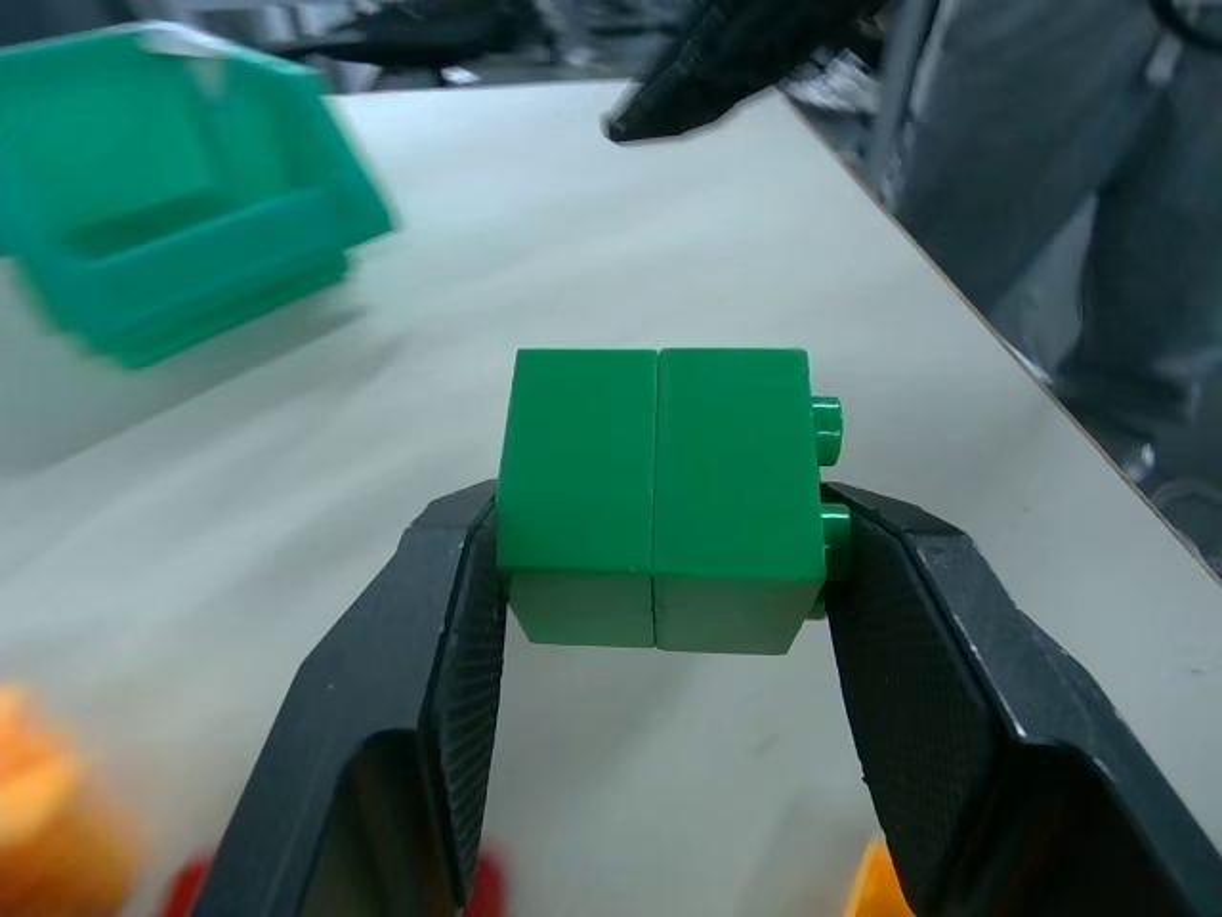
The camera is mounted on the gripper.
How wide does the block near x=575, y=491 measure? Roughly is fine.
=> 2 centimetres
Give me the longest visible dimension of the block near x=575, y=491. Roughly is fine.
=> 4 centimetres
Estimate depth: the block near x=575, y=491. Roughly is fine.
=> 9 centimetres
